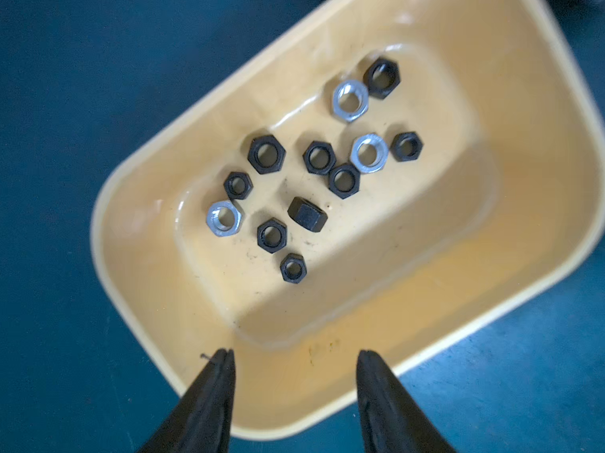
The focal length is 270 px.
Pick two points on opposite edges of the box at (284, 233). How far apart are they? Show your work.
True span ≈ 23.9 cm
Edges: (129, 326), (573, 62)
Apparent span = sqrt((573 - 129)^2 + (326 - 62)^2) = 517 px
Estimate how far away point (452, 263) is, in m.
0.178
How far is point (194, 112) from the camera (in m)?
0.127
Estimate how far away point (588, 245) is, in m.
0.128
